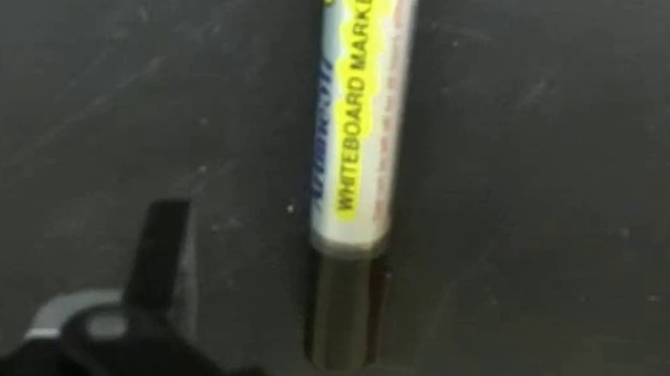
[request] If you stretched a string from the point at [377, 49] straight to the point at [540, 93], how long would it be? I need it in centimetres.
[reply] 4.5 centimetres
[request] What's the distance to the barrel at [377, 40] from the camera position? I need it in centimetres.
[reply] 18.6 centimetres
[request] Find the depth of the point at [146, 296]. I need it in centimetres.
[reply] 12.4 centimetres
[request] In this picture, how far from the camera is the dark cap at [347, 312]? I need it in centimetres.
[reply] 22.6 centimetres
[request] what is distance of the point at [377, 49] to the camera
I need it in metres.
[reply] 0.187 metres
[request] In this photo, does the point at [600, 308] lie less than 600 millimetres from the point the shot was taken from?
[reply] Yes
